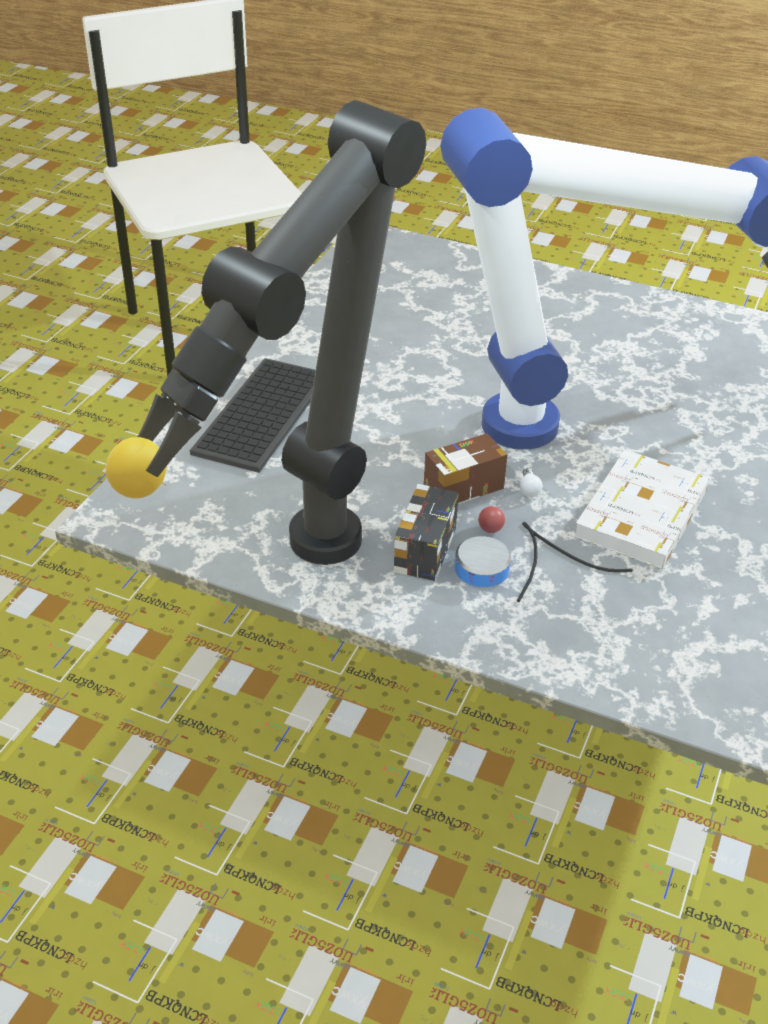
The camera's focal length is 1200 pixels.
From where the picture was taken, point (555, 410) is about 210 centimetres away.
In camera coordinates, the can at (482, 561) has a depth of 181 centimetres.
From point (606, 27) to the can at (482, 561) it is 293 centimetres.
